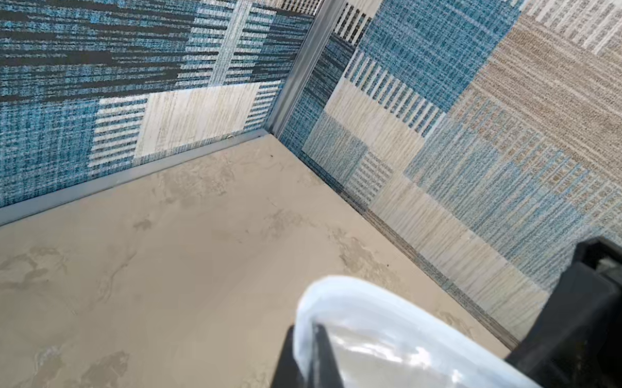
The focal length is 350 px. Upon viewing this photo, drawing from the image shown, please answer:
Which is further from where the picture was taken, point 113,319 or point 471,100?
point 471,100

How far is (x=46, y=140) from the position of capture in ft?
1.292

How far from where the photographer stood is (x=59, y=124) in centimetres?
39.2

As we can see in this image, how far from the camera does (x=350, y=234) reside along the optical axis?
25.66 inches

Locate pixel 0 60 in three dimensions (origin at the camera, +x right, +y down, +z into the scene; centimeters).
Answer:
(-28.6, -11.5, 30.4)

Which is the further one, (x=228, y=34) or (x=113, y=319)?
(x=228, y=34)

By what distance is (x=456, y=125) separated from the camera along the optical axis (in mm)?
628

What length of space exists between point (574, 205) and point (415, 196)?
261 millimetres

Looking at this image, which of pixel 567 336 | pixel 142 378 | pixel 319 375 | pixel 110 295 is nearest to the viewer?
pixel 319 375

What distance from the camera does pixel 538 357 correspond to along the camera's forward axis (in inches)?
6.05

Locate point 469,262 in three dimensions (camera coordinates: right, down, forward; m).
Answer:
(0.310, 0.121, 0.704)

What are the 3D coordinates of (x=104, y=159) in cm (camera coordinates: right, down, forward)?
(-29.0, -4.7, 48.2)

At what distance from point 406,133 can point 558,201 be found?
274 millimetres

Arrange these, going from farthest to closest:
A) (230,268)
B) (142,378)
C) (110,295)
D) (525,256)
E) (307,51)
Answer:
1. (307,51)
2. (525,256)
3. (230,268)
4. (110,295)
5. (142,378)

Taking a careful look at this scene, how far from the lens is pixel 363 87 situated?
69.3cm

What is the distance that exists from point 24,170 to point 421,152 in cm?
61.6

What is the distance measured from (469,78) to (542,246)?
0.999 feet

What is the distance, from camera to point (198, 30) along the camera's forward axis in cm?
46.2

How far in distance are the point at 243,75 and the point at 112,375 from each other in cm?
45.4

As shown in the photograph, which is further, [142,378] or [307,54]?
[307,54]

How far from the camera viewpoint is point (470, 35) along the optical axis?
56.6 cm

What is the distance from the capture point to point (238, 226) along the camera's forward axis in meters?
0.530

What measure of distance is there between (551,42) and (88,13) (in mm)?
631
